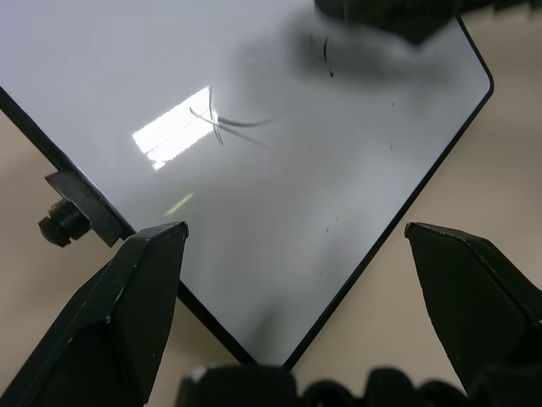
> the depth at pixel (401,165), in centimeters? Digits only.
20.8
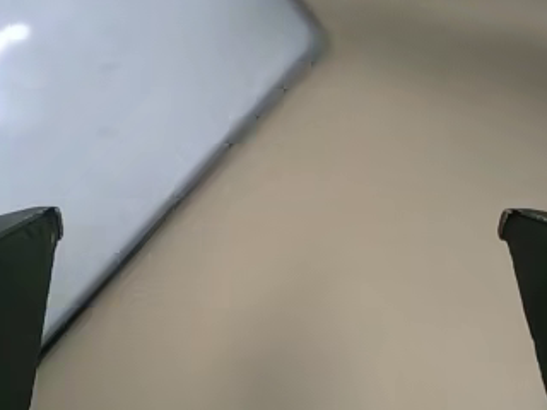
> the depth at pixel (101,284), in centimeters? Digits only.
21.3
